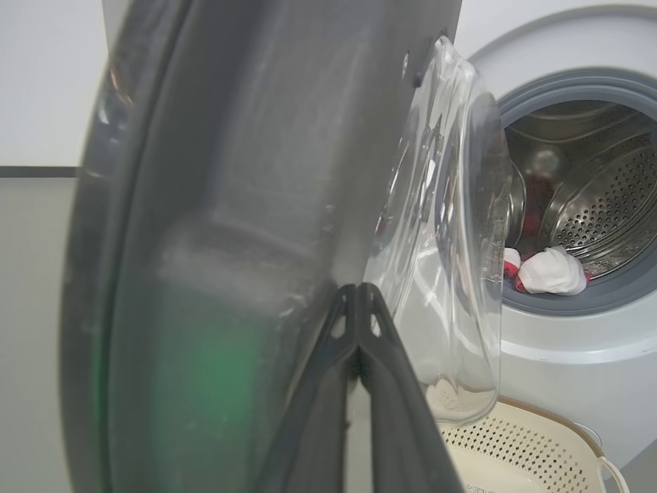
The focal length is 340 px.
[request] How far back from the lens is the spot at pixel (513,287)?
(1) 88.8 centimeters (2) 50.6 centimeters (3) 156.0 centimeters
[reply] 2
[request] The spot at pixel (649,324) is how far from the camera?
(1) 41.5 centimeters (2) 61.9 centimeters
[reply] 1
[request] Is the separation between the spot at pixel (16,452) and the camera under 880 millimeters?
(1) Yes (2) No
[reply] 1
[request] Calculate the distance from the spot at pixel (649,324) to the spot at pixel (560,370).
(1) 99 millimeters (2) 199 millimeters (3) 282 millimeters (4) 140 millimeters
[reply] 4
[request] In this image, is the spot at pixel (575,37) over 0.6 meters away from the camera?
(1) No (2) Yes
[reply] 1
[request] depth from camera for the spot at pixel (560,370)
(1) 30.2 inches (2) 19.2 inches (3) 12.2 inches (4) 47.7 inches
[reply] 2
